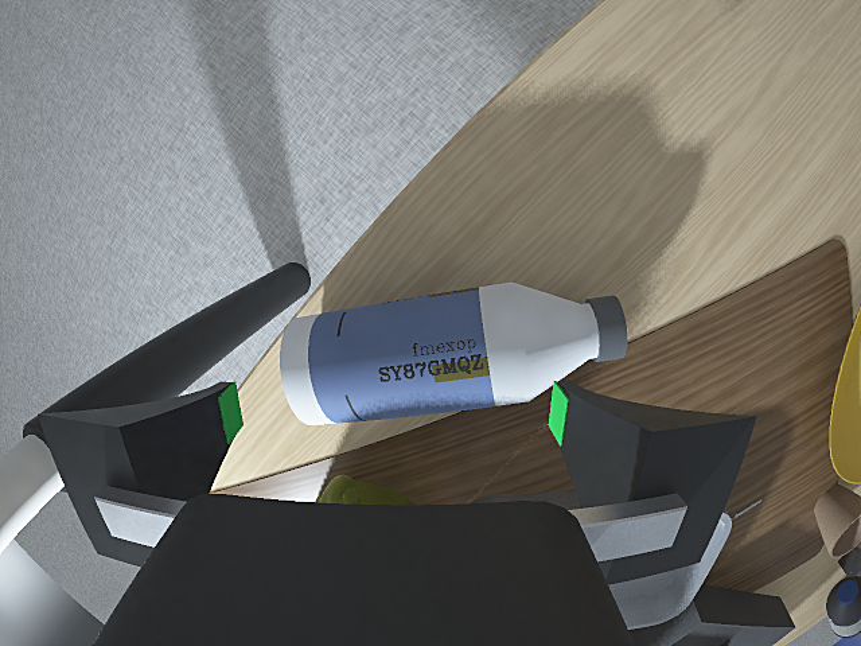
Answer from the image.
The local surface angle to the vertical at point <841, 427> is 64°.
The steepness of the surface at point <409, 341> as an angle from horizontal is 37°.
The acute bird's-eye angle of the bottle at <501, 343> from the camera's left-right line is 11°.
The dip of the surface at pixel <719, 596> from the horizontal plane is 90°.
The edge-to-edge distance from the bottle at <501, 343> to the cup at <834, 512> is 29 centimeters.
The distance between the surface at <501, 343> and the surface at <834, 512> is 36 centimeters.
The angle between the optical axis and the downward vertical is 21°.
